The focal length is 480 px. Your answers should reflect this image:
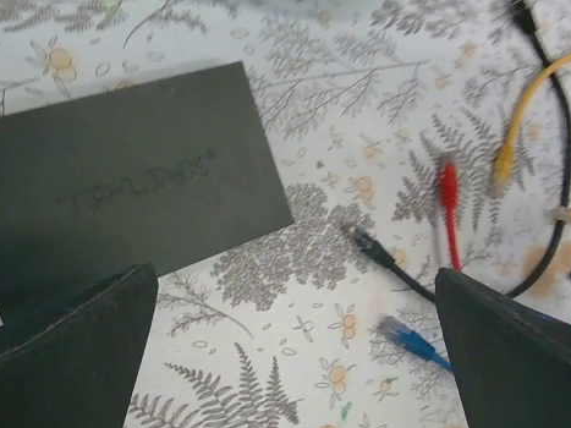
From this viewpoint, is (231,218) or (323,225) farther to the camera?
(323,225)

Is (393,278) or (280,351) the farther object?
(393,278)

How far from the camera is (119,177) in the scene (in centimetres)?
24.6

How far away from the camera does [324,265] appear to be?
32.3cm

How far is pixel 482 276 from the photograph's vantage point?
1.254 ft

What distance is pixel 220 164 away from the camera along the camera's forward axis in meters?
0.269

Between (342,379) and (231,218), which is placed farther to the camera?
(342,379)

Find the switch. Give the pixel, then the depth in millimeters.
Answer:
(102, 185), 243 millimeters

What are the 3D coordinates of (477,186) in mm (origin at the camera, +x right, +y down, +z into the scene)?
(155, -22, 381)

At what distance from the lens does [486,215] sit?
0.385 metres

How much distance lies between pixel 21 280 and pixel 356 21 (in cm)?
26.5

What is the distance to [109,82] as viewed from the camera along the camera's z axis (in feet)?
0.884

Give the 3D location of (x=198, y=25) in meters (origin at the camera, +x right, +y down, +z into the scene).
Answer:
(-0.052, -0.114, 0.291)

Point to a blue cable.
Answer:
(413, 343)

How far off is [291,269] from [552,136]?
0.278 meters

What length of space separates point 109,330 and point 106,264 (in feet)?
0.452

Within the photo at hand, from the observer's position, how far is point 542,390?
0.273 ft

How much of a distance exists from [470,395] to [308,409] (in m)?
0.218

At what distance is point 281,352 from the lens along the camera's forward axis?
0.309m
